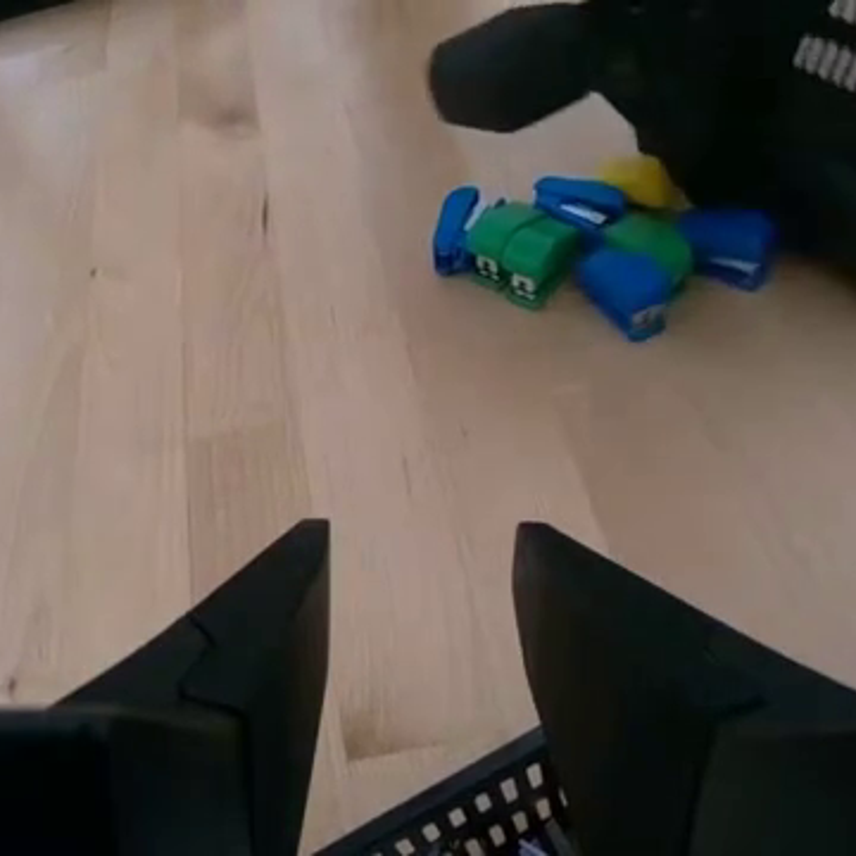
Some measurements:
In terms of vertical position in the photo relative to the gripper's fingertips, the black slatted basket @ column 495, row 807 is further down.
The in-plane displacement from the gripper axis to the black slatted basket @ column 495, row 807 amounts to 21 mm right and 86 mm down.
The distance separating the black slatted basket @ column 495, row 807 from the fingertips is 96 mm.
